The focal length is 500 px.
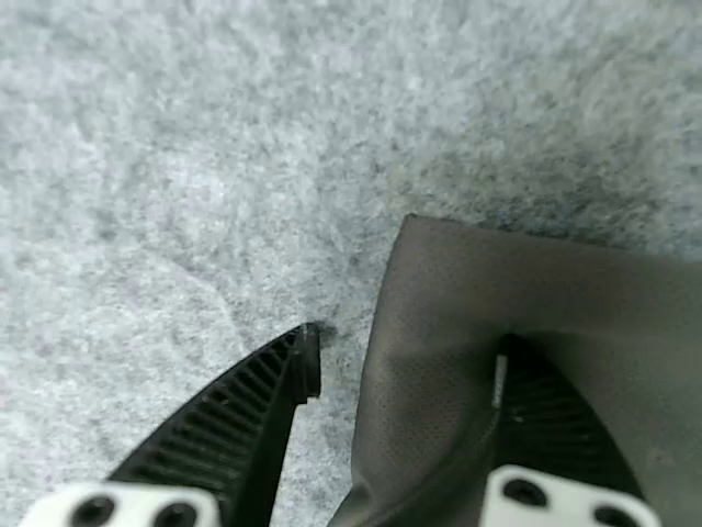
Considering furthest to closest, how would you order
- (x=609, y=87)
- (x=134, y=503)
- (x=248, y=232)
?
(x=248, y=232)
(x=609, y=87)
(x=134, y=503)

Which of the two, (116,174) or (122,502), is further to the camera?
(116,174)

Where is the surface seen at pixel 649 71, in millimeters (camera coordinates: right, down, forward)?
(59, -35, 94)

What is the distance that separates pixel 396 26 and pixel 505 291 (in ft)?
0.191

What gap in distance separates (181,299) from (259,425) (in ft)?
0.155

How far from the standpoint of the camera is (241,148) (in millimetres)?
105

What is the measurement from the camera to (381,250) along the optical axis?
118mm

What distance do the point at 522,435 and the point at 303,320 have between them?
0.201 ft

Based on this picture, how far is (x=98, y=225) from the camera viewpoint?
0.117 metres

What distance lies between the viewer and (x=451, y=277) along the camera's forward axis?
0.107 m

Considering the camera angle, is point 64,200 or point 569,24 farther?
point 64,200

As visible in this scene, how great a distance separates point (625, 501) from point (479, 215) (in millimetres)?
60

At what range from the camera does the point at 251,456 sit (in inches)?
3.34

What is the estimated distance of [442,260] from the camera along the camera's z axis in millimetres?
106

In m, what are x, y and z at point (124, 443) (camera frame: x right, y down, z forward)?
(-0.067, 0.058, 0.157)

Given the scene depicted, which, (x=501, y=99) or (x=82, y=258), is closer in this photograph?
(x=501, y=99)

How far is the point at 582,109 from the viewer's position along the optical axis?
0.099 m

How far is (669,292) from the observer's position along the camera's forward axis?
105 mm

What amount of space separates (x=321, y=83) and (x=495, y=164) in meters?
0.040

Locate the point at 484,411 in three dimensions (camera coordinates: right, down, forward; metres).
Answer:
(0.036, 0.038, 0.123)

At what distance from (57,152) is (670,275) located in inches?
5.17

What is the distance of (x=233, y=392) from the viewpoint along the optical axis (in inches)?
4.02

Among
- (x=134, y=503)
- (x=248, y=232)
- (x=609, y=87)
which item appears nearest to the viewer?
(x=134, y=503)
